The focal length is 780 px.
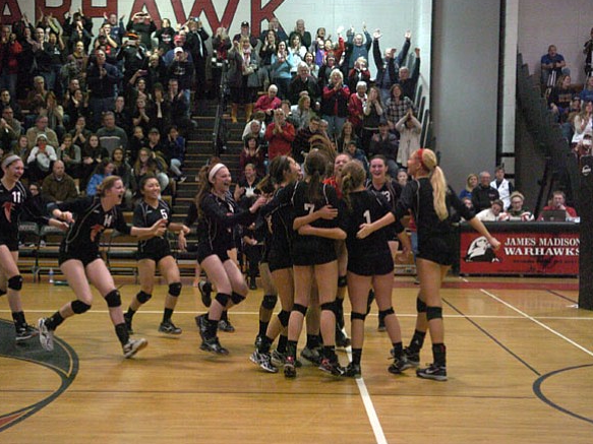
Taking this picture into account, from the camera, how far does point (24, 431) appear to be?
18.2 feet

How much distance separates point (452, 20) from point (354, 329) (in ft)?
44.9

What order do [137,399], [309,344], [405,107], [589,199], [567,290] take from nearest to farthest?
1. [137,399]
2. [309,344]
3. [589,199]
4. [567,290]
5. [405,107]

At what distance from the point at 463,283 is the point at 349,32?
8.42m

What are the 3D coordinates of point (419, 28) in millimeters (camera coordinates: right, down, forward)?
(3187, -5005, 20181)

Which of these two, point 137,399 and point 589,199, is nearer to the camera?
point 137,399

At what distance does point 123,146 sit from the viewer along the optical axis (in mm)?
16537

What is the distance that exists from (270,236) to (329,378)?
1.96m

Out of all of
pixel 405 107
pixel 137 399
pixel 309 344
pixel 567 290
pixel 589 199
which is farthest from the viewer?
pixel 405 107

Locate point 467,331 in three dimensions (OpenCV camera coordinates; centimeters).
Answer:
(213, 137, 975)

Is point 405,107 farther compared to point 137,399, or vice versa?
point 405,107

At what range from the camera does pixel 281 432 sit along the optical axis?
5.62 meters

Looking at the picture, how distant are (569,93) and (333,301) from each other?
14.2m

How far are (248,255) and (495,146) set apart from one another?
819 centimetres

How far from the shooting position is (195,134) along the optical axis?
1888 centimetres

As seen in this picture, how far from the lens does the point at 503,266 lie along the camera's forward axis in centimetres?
1530

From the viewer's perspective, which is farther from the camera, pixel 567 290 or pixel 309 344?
pixel 567 290

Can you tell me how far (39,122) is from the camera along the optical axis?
1621 centimetres

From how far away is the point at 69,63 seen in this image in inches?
740

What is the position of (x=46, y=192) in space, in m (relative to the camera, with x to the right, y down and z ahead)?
(-4.82, -0.57, 14.90)

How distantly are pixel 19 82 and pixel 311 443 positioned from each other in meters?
15.7

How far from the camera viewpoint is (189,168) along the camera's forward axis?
17.8 meters

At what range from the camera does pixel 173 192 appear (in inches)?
641
